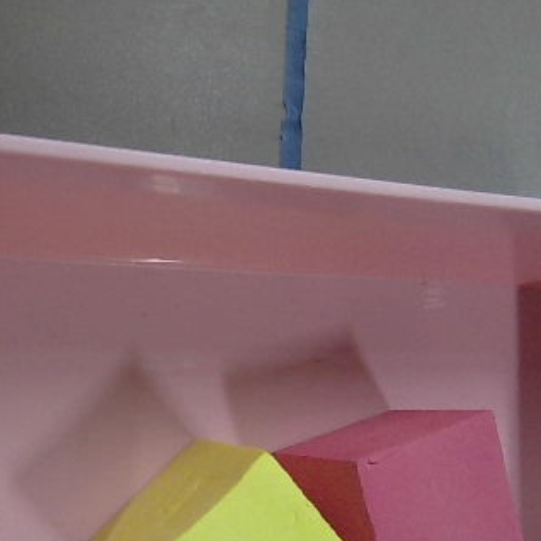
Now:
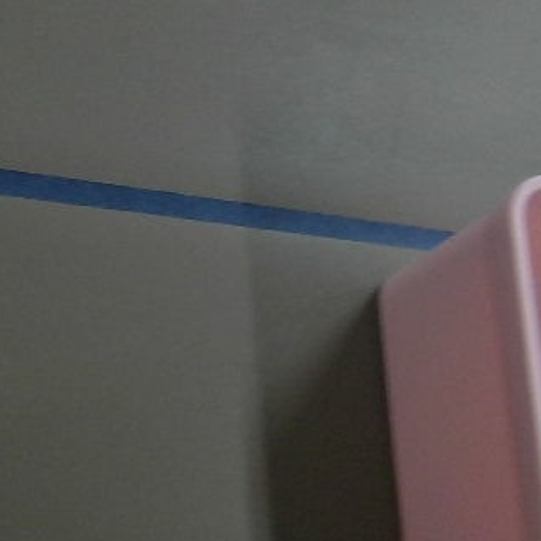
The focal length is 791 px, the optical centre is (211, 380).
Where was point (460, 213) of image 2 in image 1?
out of view
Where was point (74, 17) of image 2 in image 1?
out of view
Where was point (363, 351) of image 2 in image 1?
out of view
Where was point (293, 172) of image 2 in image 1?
out of view
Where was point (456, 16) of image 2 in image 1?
out of view
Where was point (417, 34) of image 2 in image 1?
out of view
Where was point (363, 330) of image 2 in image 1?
out of view
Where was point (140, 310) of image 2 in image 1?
out of view
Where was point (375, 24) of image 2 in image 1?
out of view
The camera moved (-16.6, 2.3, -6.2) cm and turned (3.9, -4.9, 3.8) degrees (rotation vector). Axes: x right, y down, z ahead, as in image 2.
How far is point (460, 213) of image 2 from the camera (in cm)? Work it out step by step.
Match in image 1: out of view, so can't triangulate
Estimated depth ≈ 35.2 cm
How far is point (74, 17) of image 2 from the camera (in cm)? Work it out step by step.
Match in image 1: out of view, so can't triangulate
Estimated depth ≈ 30.9 cm
